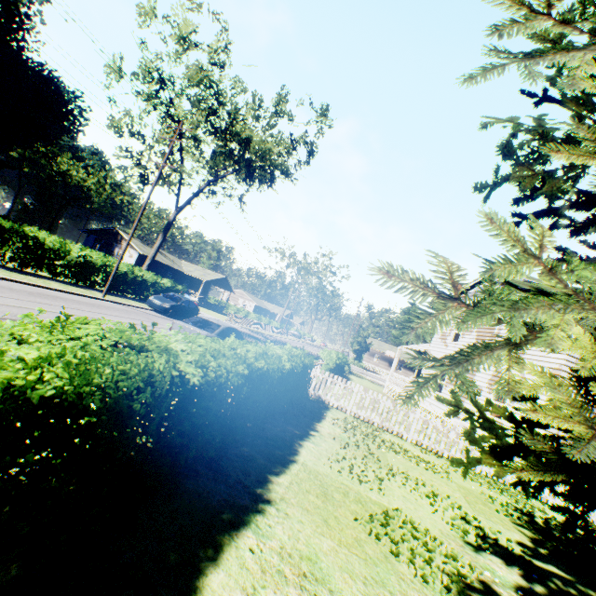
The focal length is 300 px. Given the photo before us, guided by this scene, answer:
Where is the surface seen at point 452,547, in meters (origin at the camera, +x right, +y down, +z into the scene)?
(2.68, 4.33, 5.18)

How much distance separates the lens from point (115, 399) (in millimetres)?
2430

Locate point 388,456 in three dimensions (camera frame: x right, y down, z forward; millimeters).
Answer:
(2697, 4716, 8852)

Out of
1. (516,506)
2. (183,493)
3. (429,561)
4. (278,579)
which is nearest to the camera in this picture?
(278,579)

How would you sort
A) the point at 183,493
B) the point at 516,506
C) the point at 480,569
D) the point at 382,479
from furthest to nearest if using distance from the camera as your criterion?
the point at 516,506
the point at 382,479
the point at 480,569
the point at 183,493

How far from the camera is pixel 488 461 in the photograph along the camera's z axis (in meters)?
4.71

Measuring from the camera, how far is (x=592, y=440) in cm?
230

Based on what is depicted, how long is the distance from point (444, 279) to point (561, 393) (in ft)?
4.17

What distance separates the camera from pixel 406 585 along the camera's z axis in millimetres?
3830

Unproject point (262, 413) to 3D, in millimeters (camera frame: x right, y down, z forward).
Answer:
(-833, 2695, 6926)

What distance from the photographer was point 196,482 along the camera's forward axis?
4.24m

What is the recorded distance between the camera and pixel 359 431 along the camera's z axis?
10.3 metres

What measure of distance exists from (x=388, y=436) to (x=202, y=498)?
9.15m

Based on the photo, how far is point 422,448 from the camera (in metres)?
11.5

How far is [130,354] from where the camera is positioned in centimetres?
263

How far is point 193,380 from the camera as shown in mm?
3664

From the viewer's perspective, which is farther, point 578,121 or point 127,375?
point 578,121

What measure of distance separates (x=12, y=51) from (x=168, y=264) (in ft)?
118

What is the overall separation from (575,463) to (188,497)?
4.19 meters

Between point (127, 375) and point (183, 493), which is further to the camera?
point (183, 493)

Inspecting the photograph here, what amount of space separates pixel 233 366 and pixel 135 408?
209 centimetres

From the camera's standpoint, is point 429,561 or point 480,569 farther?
point 480,569

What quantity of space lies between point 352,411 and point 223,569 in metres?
9.91
